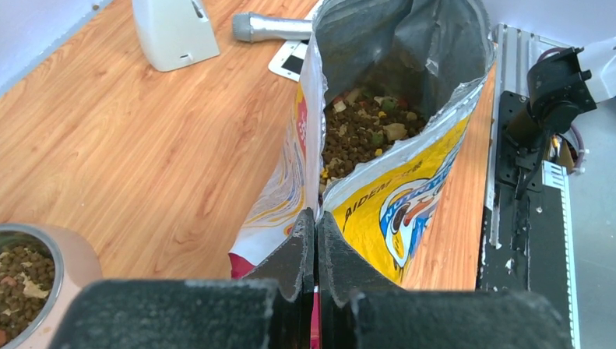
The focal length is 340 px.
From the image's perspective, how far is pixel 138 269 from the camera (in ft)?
1.29

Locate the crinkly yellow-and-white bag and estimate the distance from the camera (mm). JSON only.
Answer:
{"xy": [396, 199], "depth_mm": 201}

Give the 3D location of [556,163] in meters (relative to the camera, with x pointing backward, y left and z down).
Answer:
(-0.536, -0.410, -0.019)

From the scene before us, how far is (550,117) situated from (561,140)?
0.481 feet

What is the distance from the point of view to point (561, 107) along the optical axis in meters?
0.43

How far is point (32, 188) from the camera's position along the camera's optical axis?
1.409 feet

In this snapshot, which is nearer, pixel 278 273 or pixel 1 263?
pixel 278 273

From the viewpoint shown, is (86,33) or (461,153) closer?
(461,153)

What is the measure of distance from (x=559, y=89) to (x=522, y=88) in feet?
0.70

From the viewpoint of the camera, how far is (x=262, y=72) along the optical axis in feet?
1.86

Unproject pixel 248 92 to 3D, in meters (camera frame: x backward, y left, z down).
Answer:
(-0.542, 0.094, -0.131)

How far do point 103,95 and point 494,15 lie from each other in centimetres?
76.6

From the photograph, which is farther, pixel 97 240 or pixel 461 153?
pixel 461 153

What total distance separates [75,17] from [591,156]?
907 mm

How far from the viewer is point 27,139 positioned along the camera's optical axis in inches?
18.18

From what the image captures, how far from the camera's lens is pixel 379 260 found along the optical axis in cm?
21.1

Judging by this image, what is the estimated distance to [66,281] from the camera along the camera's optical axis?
0.33 metres

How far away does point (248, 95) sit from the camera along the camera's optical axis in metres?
0.54
